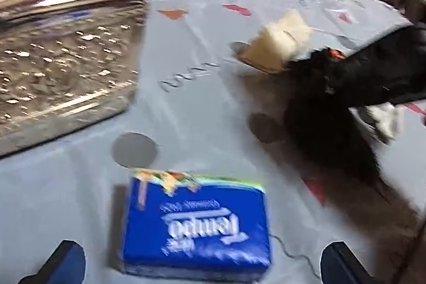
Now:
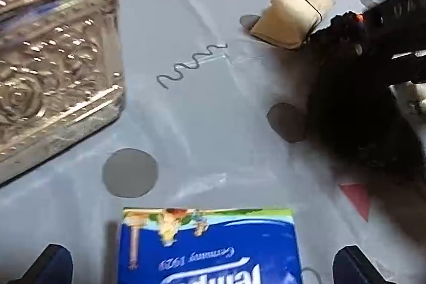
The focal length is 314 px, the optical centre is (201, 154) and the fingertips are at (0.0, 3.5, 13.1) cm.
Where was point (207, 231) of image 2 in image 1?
[199, 189]
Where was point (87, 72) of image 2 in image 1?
[115, 65]
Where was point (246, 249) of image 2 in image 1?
[228, 204]
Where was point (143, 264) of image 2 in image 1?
[148, 206]
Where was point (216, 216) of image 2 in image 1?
[206, 180]
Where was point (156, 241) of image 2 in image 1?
[159, 191]
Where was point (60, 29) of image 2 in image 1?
[103, 28]
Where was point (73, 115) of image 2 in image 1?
[96, 99]
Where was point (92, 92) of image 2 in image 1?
[114, 82]
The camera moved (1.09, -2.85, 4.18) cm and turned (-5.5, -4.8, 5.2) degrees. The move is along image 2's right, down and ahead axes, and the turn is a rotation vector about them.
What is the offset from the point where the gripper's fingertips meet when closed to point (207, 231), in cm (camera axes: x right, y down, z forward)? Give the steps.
Same point in image 1: (199, 189)
Lens distortion: small
Without the rotation = (199, 189) rotated by (5.5, 4.8, -5.2) degrees = (227, 158)
Parallax in y = 158 − 231 = -73 px
Pixels from centre = 158 − 154 = 4 px
Depth = (focal length × move down − pixels from centre × move ahead) ÷ parallax = (314 × (-2.85) − 4 × 4.18) ÷ (-73) = (-894.9 − 16.72) ÷ (-73) = -911.62 ÷ (-73) = 12.5 cm
Right of the camera = (x − centre x) × depth ÷ focal length = (207 − 201) × 12.5 ÷ 314 = 0.2 cm
Down from the camera = (y − centre y) × depth ÷ focal length = (231 − 154) × 12.5 ÷ 314 = 3.1 cm
Offset = (right, down, depth) − fingertips = (0.2, 3.1, 12.5) − (0.0, 3.5, 13.1) = (0.2, -0.4, -0.6) cm
Between the fingers? yes
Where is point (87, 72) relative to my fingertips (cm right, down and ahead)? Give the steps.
Same point in image 1: (115, 65)
Lens distortion: significant, but it mostly cancels in the depth
Without the rotation = (115, 65) rotated by (5.5, 4.8, -5.2) degrees = (131, 41)
Parallax in x = 131 − 87 = 44 px
Pixels from centre = 131 − 201 = -70 px
Depth = (focal length × move right − pixels from centre × move ahead) ÷ parallax = (314 × 1.09 − (-70) × 4.18) ÷ 44 = (342.26 − (-292.6)) ÷ 44 = 634.86 ÷ 44 = 14.4 cm
Right of the camera ≈ -5.7 cm
Down from the camera ≈ -4.1 cm
Offset = (right, down, depth) − fingertips = (-5.7, -4.1, 14.4) − (0.0, 3.5, 13.1) = (-5.7, -7.6, 1.3) cm
Between the fingers? no
